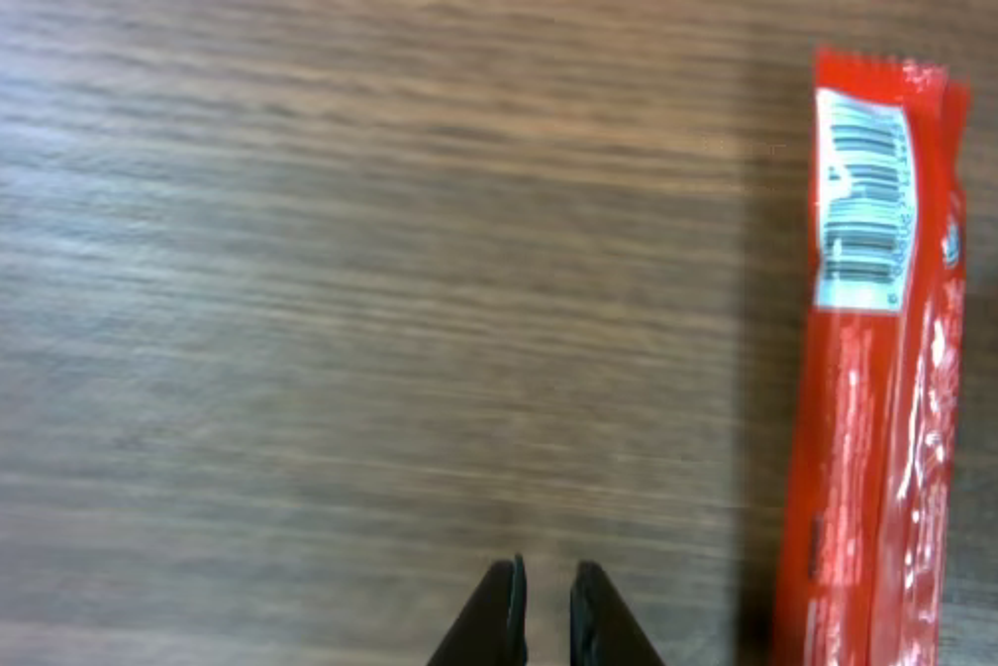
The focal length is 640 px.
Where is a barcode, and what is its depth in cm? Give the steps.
Pixel: (864, 167)
Edge pixels: (866, 102), (866, 308)
Apparent size = 308 - 102 = 206 px
Physical size ~ 3.1 cm
Depth = focal length * physical size / apparent size = 640 * 3.1 / 206 = 9.6 cm
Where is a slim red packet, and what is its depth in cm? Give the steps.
Pixel: (874, 444)
Edge pixels: (802, 382), (956, 394)
Apparent size = sqrt((956 - 802)**2 + (394 - 382)**2) = 154 px
Physical size ~ 2.4 cm
Depth = focal length * physical size / apparent size = 640 * 2.4 / 154 = 10.0 cm
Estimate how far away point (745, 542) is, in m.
0.112
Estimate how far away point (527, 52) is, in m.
0.107
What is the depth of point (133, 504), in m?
0.107
